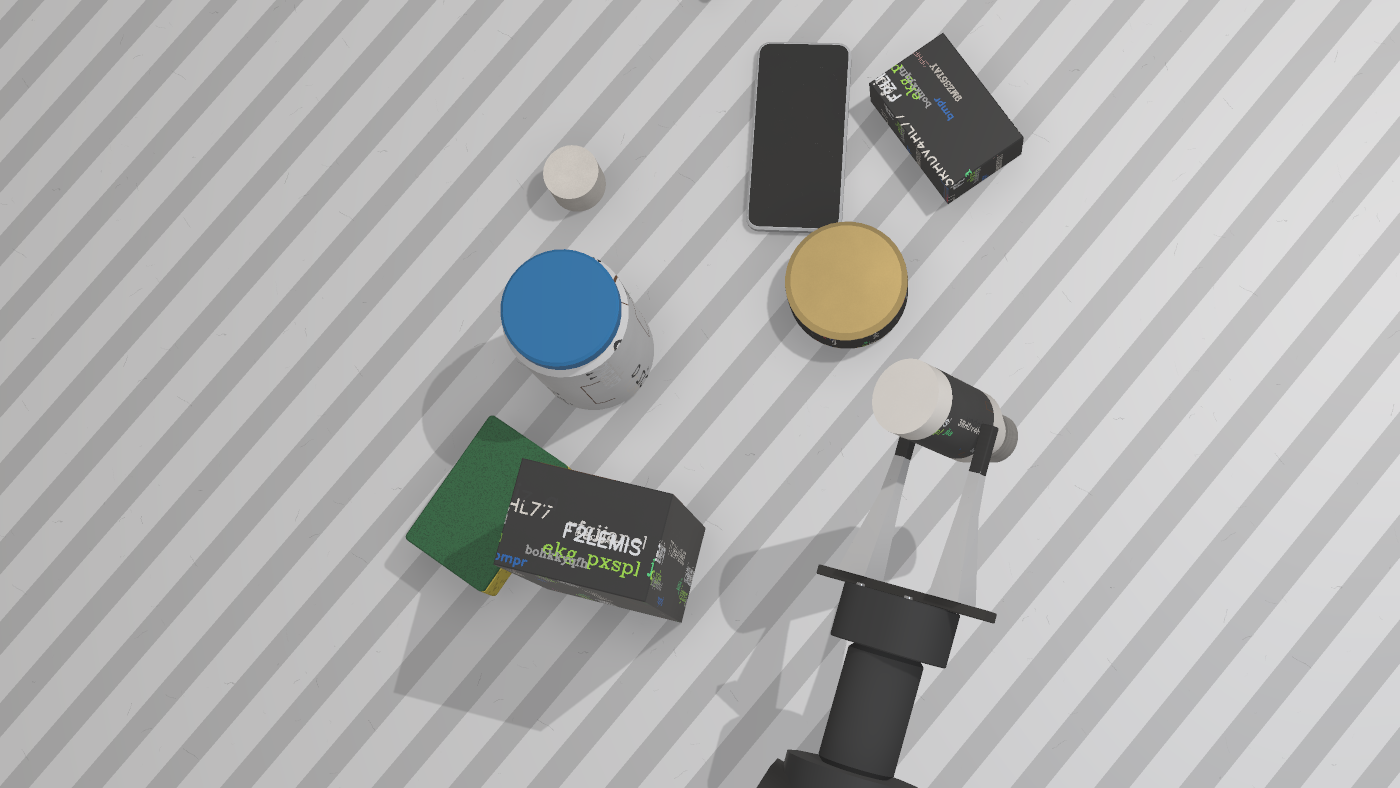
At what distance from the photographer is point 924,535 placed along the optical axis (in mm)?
1254

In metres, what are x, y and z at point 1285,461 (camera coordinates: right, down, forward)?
(0.396, 0.046, 1.234)

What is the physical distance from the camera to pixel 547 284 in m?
1.177

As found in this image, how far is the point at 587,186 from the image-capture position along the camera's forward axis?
51.23 inches

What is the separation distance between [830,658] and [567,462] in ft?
0.758

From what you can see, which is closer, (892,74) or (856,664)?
(856,664)

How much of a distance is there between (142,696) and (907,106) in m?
0.684

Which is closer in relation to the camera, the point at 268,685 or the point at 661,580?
the point at 661,580

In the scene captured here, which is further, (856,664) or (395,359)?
(395,359)

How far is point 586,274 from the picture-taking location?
1175 mm

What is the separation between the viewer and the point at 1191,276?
126.6 cm

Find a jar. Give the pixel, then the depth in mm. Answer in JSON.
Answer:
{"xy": [577, 329], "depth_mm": 1169}

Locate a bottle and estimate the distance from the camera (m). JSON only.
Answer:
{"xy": [939, 411], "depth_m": 1.028}

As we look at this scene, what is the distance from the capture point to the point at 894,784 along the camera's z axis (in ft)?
3.424

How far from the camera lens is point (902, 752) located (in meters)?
1.227

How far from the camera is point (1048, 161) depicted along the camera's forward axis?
4.249 feet

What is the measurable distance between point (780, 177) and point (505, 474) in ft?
0.950

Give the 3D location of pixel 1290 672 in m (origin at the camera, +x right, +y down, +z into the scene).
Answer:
(0.391, 0.184, 1.206)

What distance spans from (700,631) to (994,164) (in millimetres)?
385
